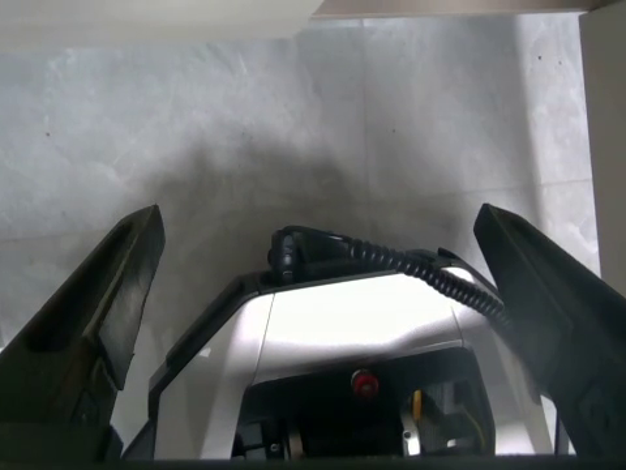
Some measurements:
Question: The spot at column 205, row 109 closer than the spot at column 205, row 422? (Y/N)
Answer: N

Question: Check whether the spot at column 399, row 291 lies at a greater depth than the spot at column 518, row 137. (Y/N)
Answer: N

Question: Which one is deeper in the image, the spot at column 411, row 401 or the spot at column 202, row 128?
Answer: the spot at column 202, row 128

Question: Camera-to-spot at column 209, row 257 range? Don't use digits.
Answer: twenty-five inches

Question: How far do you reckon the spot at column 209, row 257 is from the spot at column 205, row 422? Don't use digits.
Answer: ten inches

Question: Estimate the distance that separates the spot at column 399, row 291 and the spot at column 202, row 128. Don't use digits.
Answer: fourteen inches

